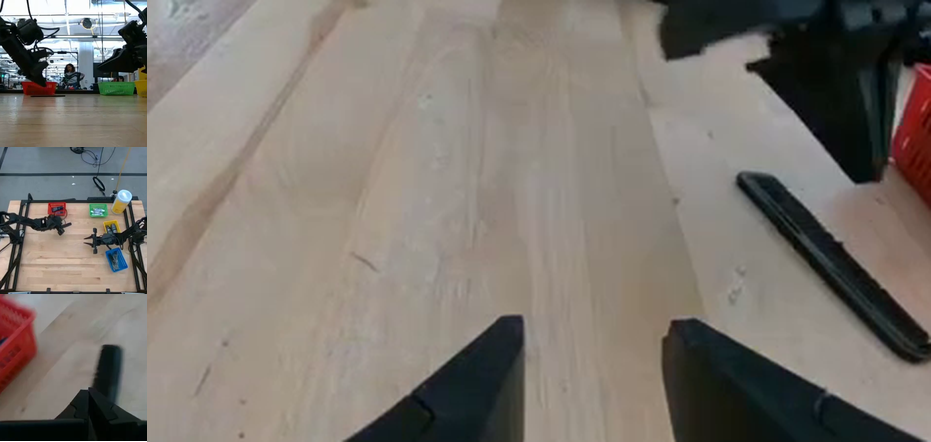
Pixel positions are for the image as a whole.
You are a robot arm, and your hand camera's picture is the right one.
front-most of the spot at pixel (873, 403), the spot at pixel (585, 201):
The spot at pixel (873, 403)
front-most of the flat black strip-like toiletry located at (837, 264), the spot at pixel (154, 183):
The spot at pixel (154, 183)
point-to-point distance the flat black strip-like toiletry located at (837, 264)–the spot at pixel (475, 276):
16.9 cm
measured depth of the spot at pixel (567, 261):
25.5 cm
